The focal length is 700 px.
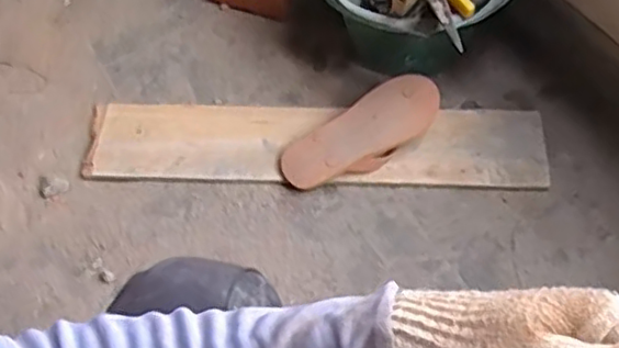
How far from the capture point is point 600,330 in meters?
0.30

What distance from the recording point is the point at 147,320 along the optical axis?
37.4 centimetres

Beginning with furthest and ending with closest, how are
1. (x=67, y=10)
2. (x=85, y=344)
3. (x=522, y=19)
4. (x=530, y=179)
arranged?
(x=67, y=10), (x=522, y=19), (x=530, y=179), (x=85, y=344)

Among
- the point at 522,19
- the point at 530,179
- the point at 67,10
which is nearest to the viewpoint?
the point at 530,179

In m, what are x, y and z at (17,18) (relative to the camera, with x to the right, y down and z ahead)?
(-0.488, -0.260, 1.148)

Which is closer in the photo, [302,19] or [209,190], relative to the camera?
[209,190]

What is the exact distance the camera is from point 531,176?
0.89m

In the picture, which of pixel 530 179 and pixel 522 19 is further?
pixel 522 19

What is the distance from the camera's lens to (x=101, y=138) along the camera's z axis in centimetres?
96.7

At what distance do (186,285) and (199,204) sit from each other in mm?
462

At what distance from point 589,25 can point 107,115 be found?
67.2cm

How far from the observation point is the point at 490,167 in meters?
0.90

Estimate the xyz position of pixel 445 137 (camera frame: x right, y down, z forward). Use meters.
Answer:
(0.180, -0.048, 0.929)

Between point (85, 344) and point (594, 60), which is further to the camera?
point (594, 60)

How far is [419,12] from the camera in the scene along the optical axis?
850mm

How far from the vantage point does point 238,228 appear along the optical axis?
885 mm

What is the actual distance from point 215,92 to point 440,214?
374 mm

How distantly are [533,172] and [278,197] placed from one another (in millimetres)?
328

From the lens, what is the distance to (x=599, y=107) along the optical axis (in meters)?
0.94

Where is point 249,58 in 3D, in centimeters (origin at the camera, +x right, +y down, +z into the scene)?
(-9.1, -17.4, 104.9)

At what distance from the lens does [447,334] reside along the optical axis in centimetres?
31.5

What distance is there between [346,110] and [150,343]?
610 millimetres

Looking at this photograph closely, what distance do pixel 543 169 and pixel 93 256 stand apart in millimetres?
584
